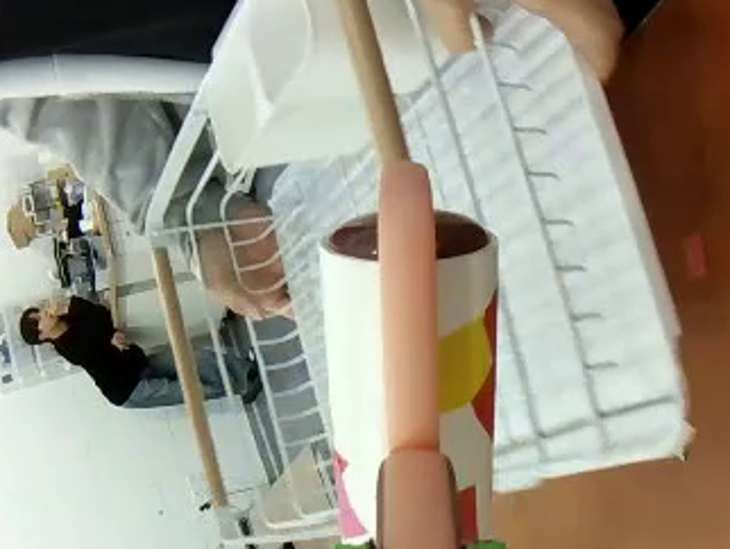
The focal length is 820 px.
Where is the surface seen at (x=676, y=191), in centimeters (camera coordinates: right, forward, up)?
(19.8, 50.1, 5.7)

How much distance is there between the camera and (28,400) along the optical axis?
4.980m

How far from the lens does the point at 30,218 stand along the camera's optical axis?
5.055 metres

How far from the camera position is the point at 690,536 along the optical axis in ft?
1.750

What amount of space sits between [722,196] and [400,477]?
374mm

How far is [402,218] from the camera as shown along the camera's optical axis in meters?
0.166

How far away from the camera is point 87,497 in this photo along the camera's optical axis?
4.859 m

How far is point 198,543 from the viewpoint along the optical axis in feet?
16.198

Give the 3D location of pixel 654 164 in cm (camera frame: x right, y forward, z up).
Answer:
(18.7, 51.4, 7.6)

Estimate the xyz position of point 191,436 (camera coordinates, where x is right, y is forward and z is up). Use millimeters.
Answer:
(-1136, 5191, -1026)

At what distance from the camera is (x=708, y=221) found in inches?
18.80

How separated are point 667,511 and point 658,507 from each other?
0.010 meters

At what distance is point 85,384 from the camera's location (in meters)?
5.120

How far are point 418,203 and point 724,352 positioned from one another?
38.6 centimetres

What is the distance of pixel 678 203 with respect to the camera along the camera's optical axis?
49.9 centimetres
